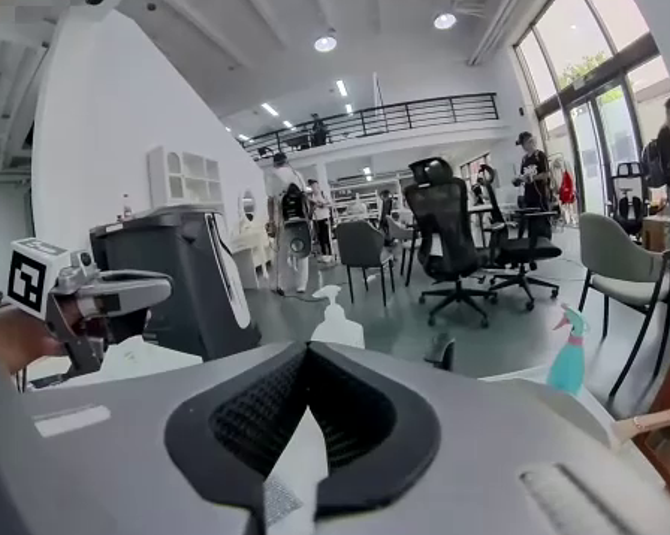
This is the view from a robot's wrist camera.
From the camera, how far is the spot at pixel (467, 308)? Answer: 178 cm
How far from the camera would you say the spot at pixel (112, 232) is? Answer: 75 cm
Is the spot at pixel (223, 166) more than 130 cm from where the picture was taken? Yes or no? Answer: yes
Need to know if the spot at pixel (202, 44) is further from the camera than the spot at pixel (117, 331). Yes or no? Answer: yes
